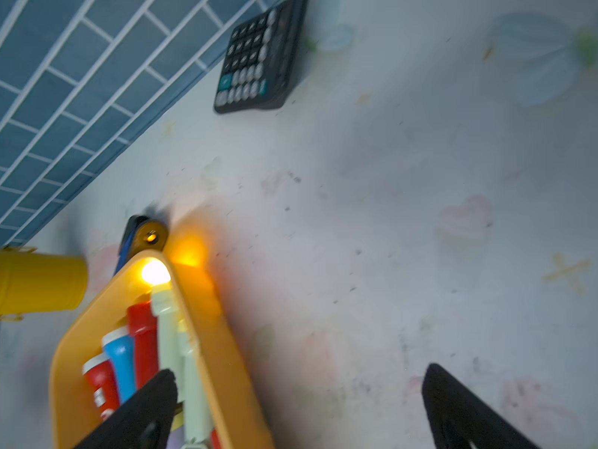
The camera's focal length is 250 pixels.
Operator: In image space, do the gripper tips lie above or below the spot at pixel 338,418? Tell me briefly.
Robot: In the shot, the gripper tips are above the spot at pixel 338,418.
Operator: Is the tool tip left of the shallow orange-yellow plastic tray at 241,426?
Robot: No.
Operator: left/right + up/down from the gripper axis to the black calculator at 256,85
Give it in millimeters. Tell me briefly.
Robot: Move 48 millimeters to the left and 100 millimeters up.
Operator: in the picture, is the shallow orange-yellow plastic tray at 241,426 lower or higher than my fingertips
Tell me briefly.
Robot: In the picture, the shallow orange-yellow plastic tray at 241,426 appears lower than the fingertips.
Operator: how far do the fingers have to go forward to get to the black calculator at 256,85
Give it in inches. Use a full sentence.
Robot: The approach-axis offset between the TCP and the black calculator at 256,85 is 11.2 inches.
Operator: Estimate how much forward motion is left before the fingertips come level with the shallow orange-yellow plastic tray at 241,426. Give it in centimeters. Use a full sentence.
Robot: Along where the gripper points, the separation between its tips and the shallow orange-yellow plastic tray at 241,426 is 5.9 centimeters.
